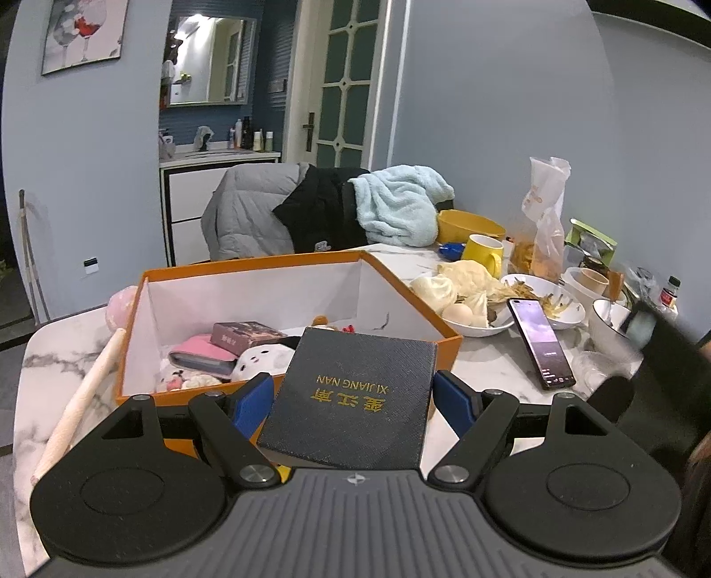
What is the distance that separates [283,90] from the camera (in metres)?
1.643

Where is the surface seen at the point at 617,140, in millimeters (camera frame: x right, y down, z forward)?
(635, -380, 551)

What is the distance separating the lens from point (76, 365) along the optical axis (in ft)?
0.993

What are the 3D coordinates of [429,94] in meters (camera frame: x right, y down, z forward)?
(0.253, -0.708, 0.986)

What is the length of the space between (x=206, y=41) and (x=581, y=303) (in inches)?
102.76

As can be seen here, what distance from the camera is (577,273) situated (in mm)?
596

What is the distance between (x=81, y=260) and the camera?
47.56 inches

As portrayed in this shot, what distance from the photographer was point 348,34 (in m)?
1.294

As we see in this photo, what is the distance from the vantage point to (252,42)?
5.666 feet

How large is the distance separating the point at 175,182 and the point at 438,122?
4.254 ft

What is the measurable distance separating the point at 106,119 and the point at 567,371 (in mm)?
1802

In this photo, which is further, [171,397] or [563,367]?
[563,367]

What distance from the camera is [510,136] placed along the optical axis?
801 millimetres

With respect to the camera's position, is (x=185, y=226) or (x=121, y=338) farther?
(x=185, y=226)

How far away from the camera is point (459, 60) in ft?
2.776

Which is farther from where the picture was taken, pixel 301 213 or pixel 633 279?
pixel 301 213

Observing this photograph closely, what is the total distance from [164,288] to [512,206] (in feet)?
2.914

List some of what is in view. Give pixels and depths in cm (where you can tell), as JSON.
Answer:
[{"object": "small maroon card box", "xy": [246, 333], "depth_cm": 33.9}, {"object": "phone", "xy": [540, 343], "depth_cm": 41.3}, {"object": "pink wallet", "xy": [202, 353]}, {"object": "rolling pin", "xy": [80, 400], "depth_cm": 23.4}, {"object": "orange box", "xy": [248, 271], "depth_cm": 37.0}, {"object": "flat black box", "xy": [355, 395], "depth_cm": 12.3}]
